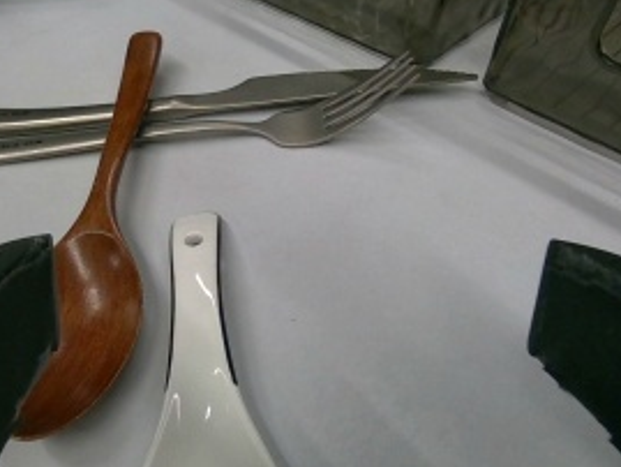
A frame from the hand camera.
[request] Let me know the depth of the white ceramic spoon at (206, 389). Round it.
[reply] 13 cm
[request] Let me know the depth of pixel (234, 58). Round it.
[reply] 24 cm
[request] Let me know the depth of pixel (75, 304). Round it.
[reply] 14 cm
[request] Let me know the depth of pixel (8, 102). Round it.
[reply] 22 cm
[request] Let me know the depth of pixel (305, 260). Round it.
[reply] 17 cm
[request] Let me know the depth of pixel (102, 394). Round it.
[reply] 13 cm
